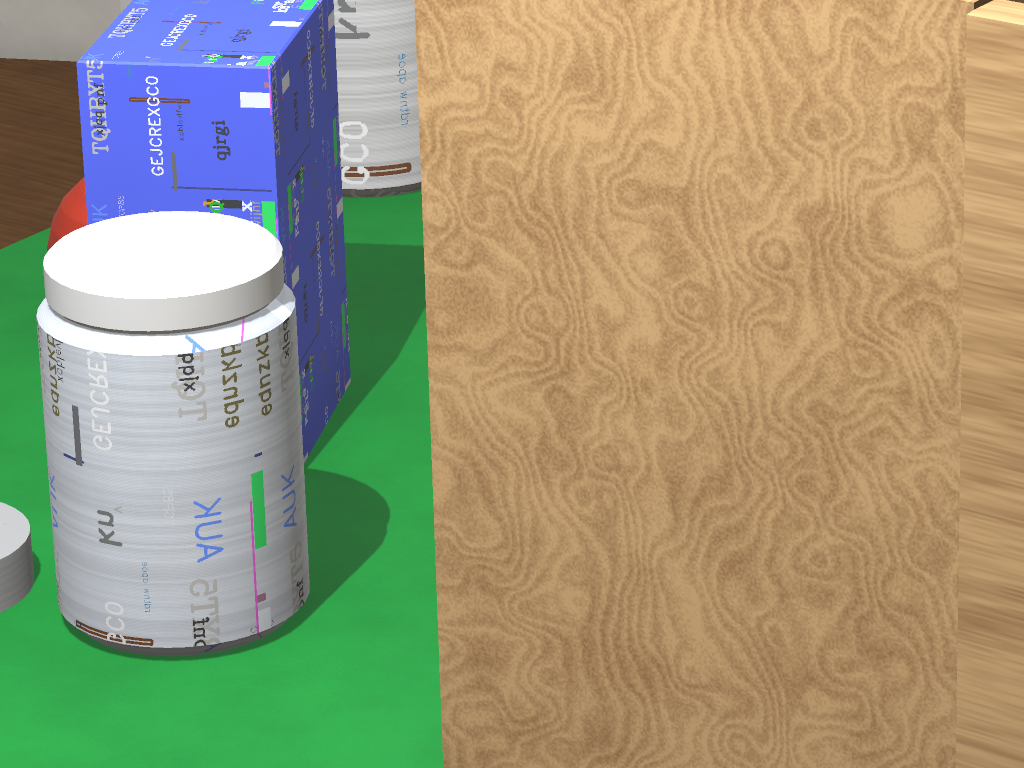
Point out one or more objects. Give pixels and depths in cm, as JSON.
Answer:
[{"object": "jar", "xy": [173, 432], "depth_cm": 133.3}]

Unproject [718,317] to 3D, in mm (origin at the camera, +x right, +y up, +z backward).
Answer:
(56, 18, -1128)

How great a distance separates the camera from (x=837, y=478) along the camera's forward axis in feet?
3.683

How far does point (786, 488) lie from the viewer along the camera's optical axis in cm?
113.4

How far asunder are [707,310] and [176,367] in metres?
0.253

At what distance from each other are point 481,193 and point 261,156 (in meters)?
0.297

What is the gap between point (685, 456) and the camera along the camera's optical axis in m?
1.151

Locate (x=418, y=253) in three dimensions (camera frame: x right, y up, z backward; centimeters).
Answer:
(-3.8, 5.4, -171.4)

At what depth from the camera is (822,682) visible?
114.9cm

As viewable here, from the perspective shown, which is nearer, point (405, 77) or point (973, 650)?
point (973, 650)

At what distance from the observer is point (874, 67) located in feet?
3.516

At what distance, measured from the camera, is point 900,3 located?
3.480ft

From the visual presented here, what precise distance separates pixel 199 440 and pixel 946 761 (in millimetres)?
310

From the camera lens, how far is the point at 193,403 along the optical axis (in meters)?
1.331

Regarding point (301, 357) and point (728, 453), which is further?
point (301, 357)

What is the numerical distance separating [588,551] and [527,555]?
0.022 m

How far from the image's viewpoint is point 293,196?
147.8 centimetres

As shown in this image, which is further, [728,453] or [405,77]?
[405,77]
